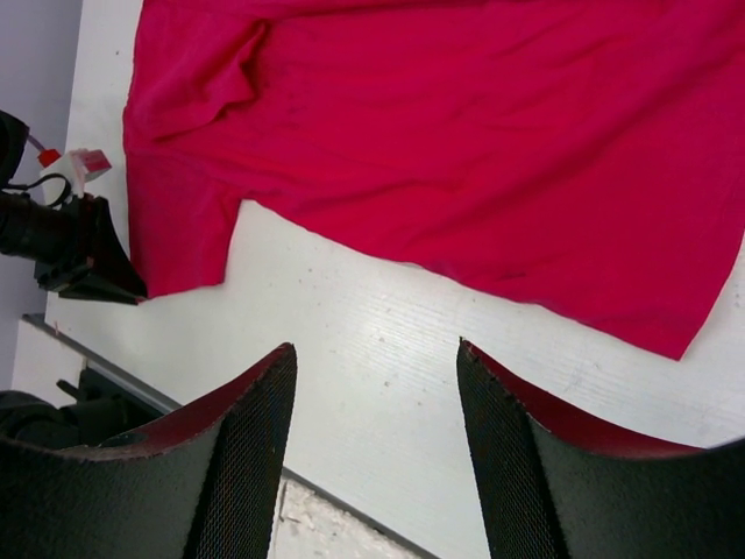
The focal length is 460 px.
Straight-line range from the fingertips to the red cloth at pixel <541, 151>: 8.4 inches.
